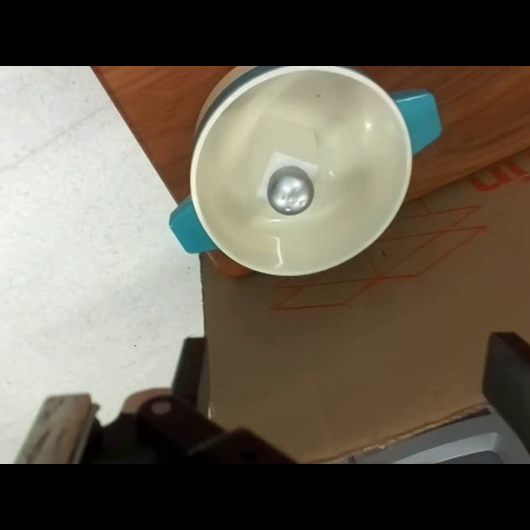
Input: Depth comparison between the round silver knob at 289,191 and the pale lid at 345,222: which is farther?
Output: The pale lid
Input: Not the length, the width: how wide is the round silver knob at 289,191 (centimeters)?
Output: 2.5 cm
